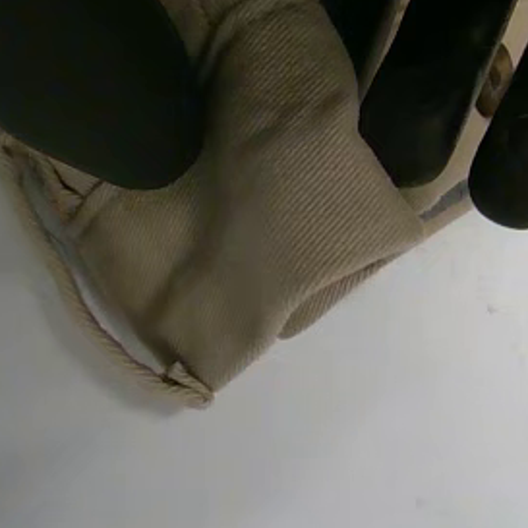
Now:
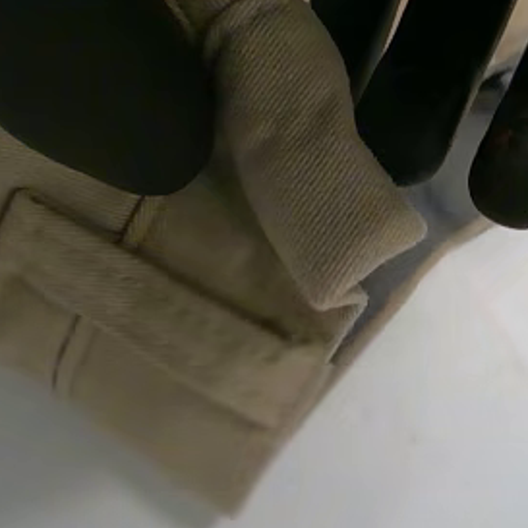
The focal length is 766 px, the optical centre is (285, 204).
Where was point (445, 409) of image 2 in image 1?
[526, 291]
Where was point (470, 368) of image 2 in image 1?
out of view
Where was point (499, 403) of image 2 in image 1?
out of view
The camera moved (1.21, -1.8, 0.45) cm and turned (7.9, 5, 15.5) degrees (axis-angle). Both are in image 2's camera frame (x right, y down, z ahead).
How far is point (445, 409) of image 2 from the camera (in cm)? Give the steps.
Same point in image 1: (526, 291)
Lens distortion: small
Without the rotation = (526, 291) rotated by (-7.9, -5, -15.5) degrees = (487, 336)
Disparity in y = 336 - 409 = -73 px
Pixels from centre = 336 - 204 = 132 px
Depth = (focal length * move down - pixels from centre * move ahead) / disparity = (766 * (-1.8) - 132 * 0.45) / (-73) = (-1378.8 - 59.4) / (-73) = -1438.2 / (-73) = 19.7 cm
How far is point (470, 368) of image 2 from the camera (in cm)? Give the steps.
Same point in image 1: out of view, so can't triangulate
Estimated depth ≈ 20.8 cm
